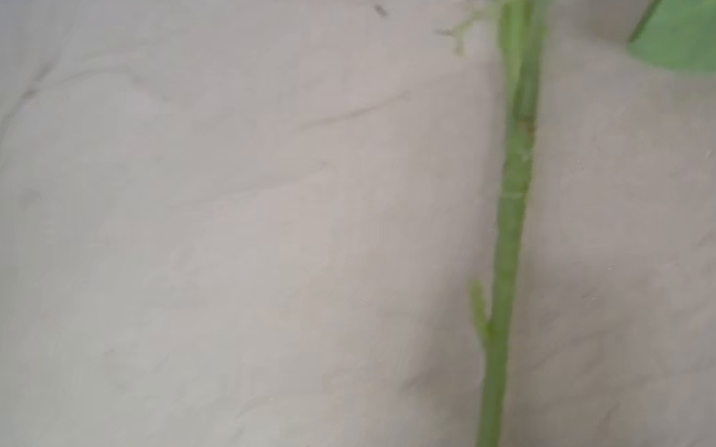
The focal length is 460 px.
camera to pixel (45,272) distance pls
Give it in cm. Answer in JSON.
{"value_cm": 19.9}

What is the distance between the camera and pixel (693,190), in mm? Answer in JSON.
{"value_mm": 92}

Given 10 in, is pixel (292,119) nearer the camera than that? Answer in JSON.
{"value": true}

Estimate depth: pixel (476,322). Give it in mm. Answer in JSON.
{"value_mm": 114}

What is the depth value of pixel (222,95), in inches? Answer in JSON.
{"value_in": 6.7}

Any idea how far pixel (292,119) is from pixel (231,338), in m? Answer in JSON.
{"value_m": 0.066}

